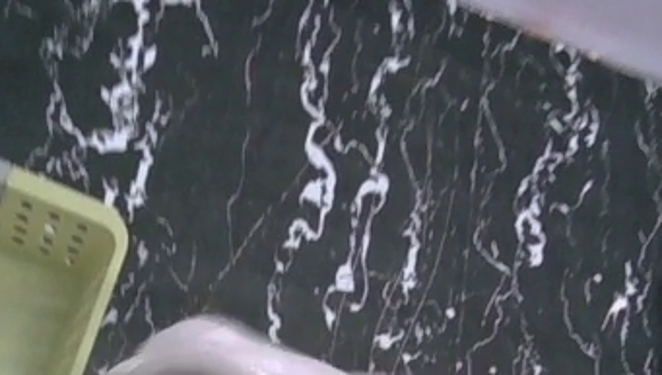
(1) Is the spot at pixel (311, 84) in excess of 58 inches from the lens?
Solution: No
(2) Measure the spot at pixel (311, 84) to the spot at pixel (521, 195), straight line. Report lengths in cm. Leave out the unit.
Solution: 18
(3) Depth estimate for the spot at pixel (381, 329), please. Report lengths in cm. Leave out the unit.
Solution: 55
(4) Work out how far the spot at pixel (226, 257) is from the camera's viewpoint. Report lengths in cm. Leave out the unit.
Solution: 52
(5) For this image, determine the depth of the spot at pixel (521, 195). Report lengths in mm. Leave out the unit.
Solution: 640
